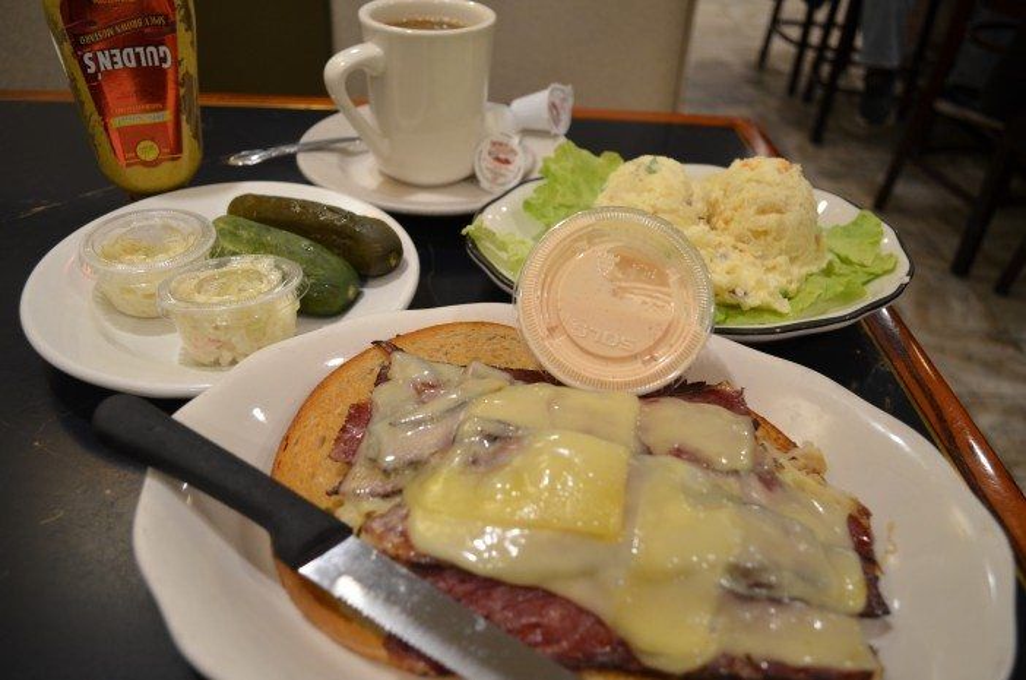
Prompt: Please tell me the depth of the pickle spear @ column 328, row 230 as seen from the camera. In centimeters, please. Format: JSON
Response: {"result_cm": 46}

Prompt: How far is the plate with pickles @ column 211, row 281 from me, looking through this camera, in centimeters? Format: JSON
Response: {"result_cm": 41}

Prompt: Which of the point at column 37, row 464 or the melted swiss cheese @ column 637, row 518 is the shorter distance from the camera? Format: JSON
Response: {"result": "melted swiss cheese @ column 637, row 518"}

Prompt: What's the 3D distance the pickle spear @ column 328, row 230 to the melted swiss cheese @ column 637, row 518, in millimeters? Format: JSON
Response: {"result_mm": 228}

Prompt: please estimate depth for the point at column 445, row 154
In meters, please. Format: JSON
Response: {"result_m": 0.54}

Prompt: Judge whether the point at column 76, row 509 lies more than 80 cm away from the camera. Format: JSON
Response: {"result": false}

